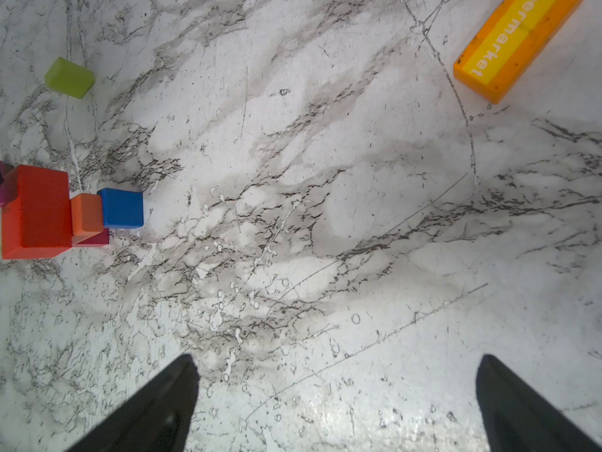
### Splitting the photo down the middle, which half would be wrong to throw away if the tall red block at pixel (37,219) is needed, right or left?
left

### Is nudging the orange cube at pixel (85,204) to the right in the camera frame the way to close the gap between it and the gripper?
yes

